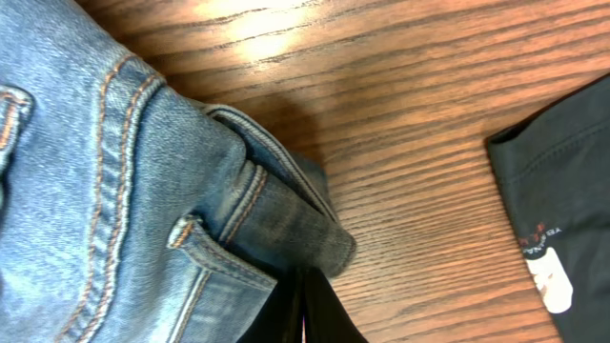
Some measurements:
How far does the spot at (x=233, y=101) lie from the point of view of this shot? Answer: The camera is 12.6 cm from the spot at (x=233, y=101).
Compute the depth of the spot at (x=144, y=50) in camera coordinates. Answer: Looks like 12.0 cm.
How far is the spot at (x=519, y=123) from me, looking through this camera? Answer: Around 12.7 cm.
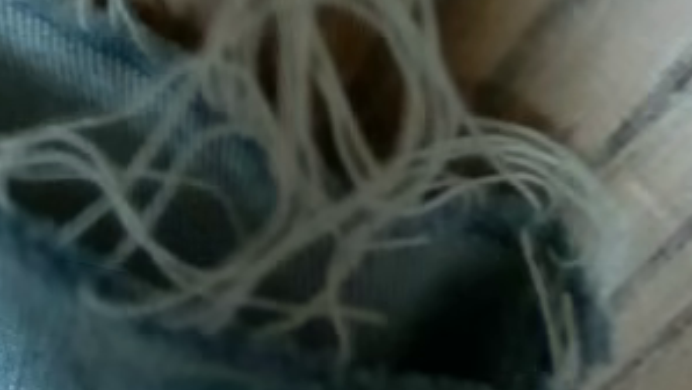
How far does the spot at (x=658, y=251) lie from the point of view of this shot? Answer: The camera is 7.5 cm from the spot at (x=658, y=251).
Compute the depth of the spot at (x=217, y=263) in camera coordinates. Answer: Looks like 7.6 cm.
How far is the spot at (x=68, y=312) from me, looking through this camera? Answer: Around 7.8 cm.
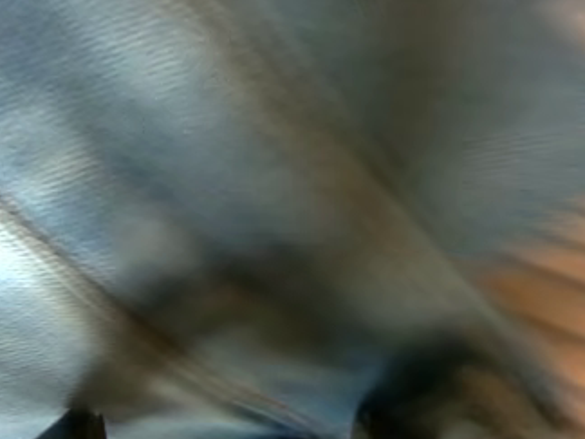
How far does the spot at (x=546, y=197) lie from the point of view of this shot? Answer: The camera is 10.1 cm from the spot at (x=546, y=197).
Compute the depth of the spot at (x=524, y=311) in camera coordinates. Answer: Looks like 10.8 cm.
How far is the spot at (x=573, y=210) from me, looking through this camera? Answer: Around 10.1 cm.
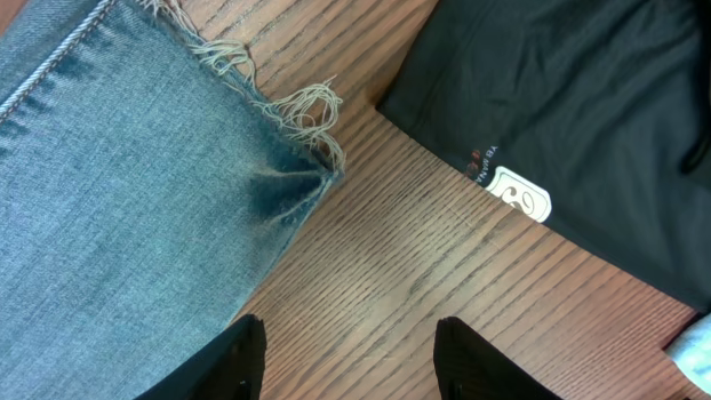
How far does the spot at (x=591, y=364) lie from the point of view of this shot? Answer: The camera is 22.6 cm from the spot at (x=591, y=364).
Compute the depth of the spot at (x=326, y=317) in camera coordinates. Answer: Looks like 19.2 cm.
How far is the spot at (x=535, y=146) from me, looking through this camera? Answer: Around 17.3 cm.
